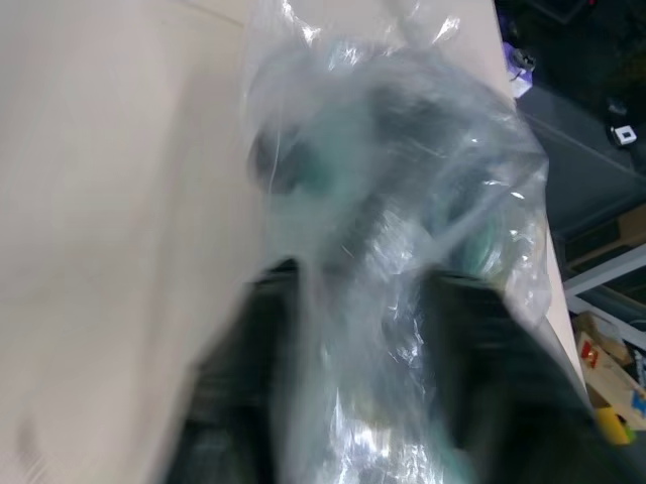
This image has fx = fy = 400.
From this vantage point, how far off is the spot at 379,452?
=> The camera is 10.6cm from the spot at 379,452.
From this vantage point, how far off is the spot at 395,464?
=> The camera is 10.6cm from the spot at 395,464.
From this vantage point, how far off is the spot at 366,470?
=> The camera is 10.6cm from the spot at 366,470.
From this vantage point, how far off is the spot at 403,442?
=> The camera is 10.5cm from the spot at 403,442.
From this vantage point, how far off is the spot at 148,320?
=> The camera is 17.8cm from the spot at 148,320.
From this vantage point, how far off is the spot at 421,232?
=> The camera is 10.9cm from the spot at 421,232.
